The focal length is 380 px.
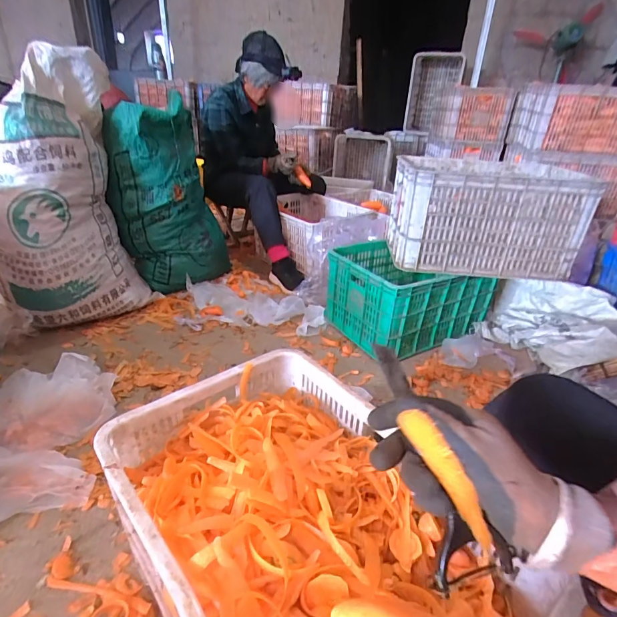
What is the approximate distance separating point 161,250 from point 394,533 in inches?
48.44

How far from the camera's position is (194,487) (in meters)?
0.517

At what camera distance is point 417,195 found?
103.3 cm

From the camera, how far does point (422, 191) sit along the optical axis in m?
1.018

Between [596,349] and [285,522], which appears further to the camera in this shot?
[596,349]

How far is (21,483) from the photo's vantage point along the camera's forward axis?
73.7 centimetres

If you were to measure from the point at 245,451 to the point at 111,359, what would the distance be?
0.749 metres

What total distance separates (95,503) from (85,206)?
34.23 inches

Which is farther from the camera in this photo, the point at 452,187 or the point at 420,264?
the point at 420,264

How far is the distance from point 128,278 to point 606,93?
1.978 meters

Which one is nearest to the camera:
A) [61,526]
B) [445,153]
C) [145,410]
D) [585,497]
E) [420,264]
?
[585,497]

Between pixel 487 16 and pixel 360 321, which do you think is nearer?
pixel 360 321

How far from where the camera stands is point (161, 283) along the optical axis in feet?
4.752

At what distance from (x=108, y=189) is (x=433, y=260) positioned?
1088mm

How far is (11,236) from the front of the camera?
3.509 feet

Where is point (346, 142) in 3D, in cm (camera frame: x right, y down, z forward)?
(25.4, -109.7, 254.5)

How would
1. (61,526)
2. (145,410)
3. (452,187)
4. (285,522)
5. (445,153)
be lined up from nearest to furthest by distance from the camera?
(285,522)
(145,410)
(61,526)
(452,187)
(445,153)

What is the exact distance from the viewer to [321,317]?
136.0 centimetres

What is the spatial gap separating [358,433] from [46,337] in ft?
3.519

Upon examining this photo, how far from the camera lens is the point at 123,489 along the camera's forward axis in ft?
1.500

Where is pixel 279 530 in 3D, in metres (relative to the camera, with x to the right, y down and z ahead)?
(-0.034, 0.258, 0.447)

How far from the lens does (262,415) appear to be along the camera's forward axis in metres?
0.616

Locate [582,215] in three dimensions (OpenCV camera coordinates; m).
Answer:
(0.719, -0.244, 1.009)
